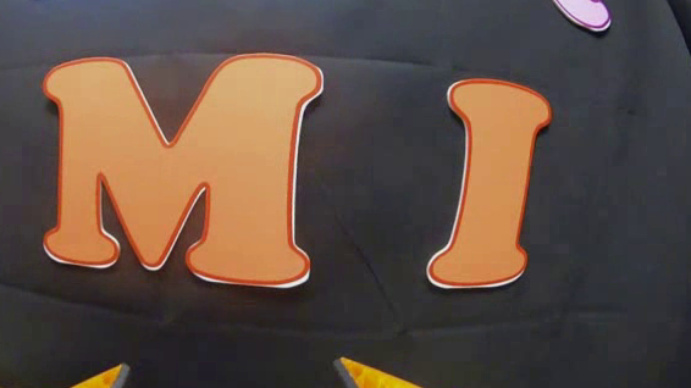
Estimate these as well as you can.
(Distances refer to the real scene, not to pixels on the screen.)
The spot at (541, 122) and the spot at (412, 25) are 18 centimetres apart.
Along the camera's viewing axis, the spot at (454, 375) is 44 centimetres out.
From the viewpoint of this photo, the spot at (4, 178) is 32 centimetres away.
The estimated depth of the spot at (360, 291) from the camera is 39 centimetres.
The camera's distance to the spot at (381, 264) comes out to 39 centimetres.
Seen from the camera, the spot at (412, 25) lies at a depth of 35 centimetres.
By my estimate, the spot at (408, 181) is 37 centimetres from the camera.
